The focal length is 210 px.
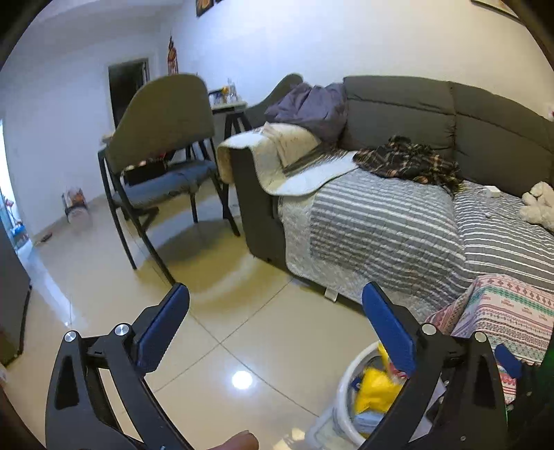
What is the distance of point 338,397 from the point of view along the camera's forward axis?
7.59 inches

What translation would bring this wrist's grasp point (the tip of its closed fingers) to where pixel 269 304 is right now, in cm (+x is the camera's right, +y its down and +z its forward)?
(-2.6, 24.0, 58.4)

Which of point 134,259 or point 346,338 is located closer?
point 346,338

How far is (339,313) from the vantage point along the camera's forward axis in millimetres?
644

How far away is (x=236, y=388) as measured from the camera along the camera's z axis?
0.459 m

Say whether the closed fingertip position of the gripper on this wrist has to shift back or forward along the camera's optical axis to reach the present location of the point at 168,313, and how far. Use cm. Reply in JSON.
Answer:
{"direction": "back", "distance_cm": 4.7}

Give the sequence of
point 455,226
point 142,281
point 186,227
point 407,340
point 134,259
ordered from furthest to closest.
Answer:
point 186,227 > point 134,259 > point 142,281 > point 455,226 > point 407,340

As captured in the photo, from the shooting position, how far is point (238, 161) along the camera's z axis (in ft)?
2.271

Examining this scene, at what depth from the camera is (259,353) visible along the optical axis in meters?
0.555

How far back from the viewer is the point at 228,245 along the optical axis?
1.054 metres

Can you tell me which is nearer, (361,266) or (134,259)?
(361,266)

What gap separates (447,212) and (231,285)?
0.781 metres

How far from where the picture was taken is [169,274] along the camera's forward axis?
0.776m

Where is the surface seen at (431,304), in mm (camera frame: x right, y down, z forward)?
(391, 197, 410)

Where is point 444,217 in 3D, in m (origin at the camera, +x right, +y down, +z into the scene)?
(0.392, -0.020, 0.389)

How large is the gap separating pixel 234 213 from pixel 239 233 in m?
0.237

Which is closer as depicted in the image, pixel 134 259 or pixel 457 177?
pixel 457 177

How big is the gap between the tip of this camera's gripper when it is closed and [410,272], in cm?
44.2

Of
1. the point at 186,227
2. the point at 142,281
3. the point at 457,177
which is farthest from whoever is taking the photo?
the point at 186,227

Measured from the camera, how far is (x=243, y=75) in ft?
4.666

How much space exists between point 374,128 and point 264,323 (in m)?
0.882

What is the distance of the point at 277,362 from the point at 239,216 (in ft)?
2.949

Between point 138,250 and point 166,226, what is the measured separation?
271mm

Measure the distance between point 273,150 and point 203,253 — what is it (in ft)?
2.105

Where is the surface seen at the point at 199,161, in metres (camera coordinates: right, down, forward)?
(-0.355, -0.297, 0.903)

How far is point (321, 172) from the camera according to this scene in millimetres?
636

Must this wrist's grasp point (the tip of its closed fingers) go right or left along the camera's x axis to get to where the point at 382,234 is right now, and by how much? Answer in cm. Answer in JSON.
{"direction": "right", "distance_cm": 24.8}
